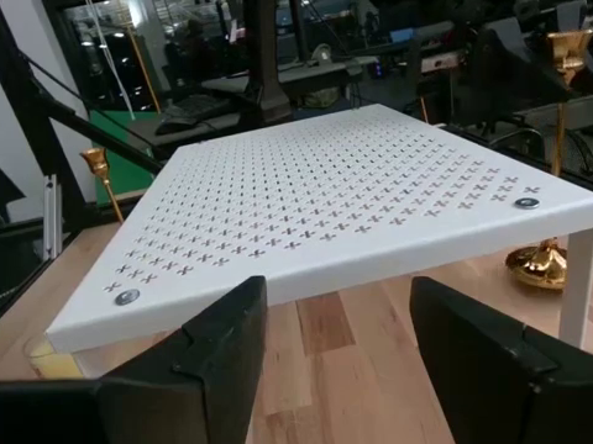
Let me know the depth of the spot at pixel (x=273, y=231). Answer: 19.5 cm
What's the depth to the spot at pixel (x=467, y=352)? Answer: 7.6 cm
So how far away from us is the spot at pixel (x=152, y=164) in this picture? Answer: 70.6 cm
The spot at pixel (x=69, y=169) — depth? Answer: 70.7 cm
